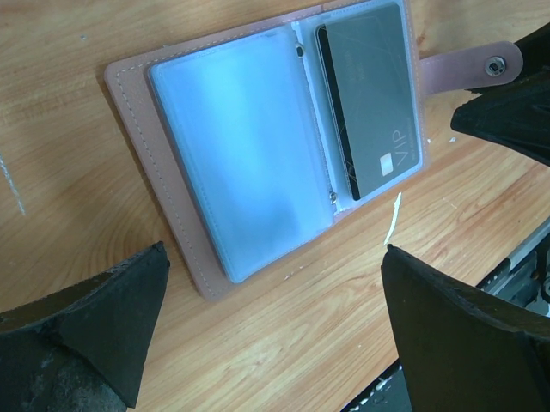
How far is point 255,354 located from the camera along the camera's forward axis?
0.194 m

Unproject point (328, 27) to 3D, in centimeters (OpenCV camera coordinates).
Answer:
(2.4, -7.9, 16.3)

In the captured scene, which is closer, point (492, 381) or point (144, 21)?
point (492, 381)

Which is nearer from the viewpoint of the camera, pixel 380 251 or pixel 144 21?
pixel 144 21

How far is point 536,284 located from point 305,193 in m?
0.345

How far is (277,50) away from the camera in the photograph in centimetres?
15.3

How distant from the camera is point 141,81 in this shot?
135 mm

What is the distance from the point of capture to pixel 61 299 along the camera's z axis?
0.089 metres

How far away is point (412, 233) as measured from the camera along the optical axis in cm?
24.6

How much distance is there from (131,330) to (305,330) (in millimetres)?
121

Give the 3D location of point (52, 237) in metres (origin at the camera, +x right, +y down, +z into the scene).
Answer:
(-0.078, 0.011, 0.130)

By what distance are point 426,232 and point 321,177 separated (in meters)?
0.117

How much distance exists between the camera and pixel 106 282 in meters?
0.101

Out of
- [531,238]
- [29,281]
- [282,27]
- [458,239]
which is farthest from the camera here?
[531,238]

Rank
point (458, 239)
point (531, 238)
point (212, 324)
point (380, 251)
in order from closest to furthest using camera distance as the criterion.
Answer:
point (212, 324), point (380, 251), point (458, 239), point (531, 238)

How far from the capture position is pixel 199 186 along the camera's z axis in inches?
5.80

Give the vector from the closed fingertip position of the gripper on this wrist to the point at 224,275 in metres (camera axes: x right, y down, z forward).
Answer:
(-0.023, 0.013, 0.022)

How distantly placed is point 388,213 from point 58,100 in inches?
7.13

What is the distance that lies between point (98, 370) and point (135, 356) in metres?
0.025

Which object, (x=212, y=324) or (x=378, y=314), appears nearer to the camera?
(x=212, y=324)

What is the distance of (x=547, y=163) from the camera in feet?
0.577

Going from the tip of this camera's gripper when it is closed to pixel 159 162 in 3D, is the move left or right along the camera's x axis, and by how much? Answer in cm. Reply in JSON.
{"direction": "left", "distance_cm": 4.5}

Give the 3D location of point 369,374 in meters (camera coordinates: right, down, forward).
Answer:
(0.066, 0.117, 0.254)

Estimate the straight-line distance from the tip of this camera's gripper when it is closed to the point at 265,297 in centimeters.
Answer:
4.9

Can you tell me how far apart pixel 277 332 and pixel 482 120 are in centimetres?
15.0

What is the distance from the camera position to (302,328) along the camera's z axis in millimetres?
208

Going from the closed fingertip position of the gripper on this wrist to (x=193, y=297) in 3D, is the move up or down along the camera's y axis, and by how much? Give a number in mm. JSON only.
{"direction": "down", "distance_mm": 22}
